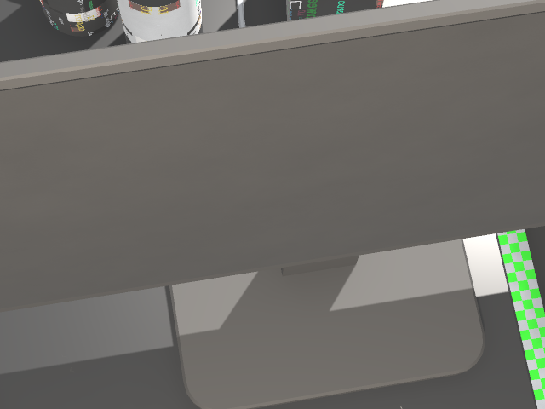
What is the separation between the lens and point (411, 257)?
33.87 inches

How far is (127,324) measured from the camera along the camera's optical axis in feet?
2.790

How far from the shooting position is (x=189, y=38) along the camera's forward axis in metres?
0.458

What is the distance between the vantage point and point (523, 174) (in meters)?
0.681

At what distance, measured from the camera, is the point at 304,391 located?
0.828 metres

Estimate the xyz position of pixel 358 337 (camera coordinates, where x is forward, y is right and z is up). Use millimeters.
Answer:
(841, 62, -96)

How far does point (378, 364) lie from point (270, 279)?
9.9 cm

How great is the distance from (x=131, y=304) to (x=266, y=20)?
9.94 inches

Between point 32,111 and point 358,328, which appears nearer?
point 32,111

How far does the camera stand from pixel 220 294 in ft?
2.784

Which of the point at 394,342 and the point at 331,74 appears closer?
the point at 331,74

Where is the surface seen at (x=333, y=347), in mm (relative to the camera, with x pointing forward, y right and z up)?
(838, 44, -102)

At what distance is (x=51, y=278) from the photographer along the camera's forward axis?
0.720 m

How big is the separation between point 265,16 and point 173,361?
11.22 inches

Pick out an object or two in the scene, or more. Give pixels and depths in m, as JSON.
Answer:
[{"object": "monitor", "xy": [283, 188], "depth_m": 0.632}]

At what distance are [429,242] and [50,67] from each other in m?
0.401

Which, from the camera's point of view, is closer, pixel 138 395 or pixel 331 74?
pixel 331 74

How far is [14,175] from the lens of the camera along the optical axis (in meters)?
0.548
